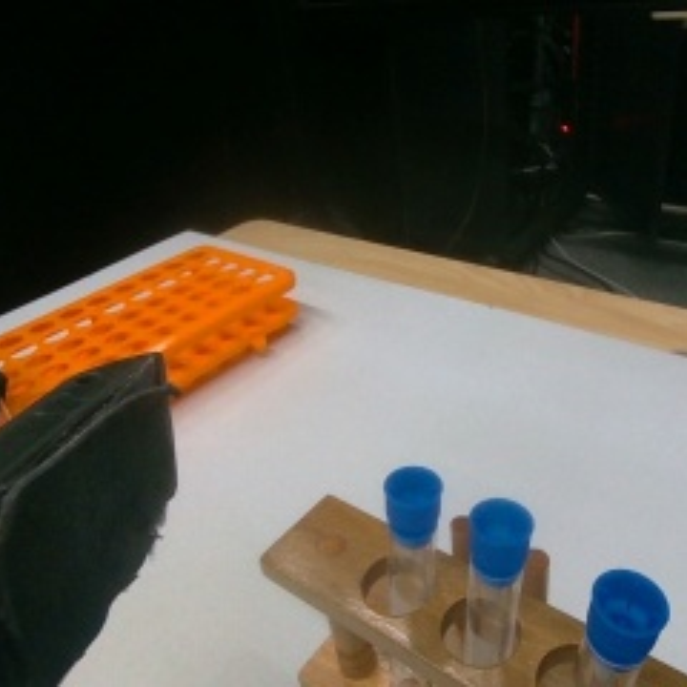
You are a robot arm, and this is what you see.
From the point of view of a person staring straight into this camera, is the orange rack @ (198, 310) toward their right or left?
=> right
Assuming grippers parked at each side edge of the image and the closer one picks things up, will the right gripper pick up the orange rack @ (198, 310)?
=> no
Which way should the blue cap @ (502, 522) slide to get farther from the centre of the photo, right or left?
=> right
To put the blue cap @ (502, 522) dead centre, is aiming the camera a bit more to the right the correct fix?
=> yes
